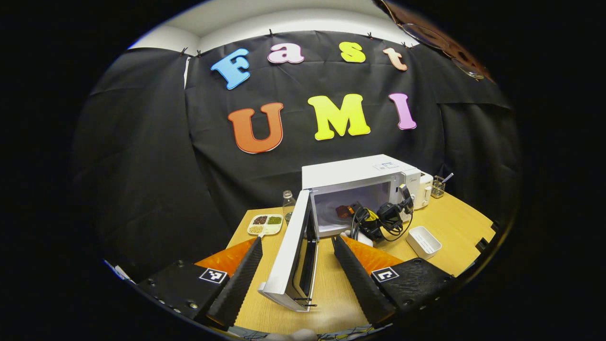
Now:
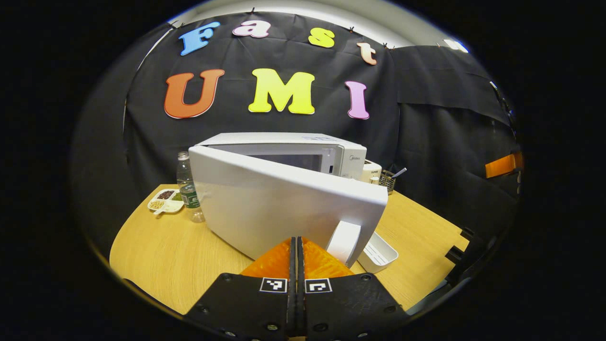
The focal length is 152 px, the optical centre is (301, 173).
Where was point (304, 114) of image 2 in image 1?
[363, 134]
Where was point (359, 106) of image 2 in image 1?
[406, 117]
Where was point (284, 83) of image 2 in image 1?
[339, 108]
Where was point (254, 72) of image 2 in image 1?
[309, 101]
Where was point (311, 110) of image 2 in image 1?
[367, 130]
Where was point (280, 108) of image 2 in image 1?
[341, 133]
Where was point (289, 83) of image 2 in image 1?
[342, 107]
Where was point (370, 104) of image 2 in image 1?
[414, 111]
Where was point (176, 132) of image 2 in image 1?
[255, 165]
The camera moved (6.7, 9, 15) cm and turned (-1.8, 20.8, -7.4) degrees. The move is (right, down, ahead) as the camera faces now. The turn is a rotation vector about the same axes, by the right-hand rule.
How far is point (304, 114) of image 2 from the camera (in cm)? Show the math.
In image 1: (363, 134)
Lens distortion: too large to triangulate
Estimated depth ≈ 74.0 cm
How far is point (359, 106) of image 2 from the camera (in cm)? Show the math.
In image 1: (406, 117)
Lens distortion: too large to triangulate
Estimated depth ≈ 80.4 cm
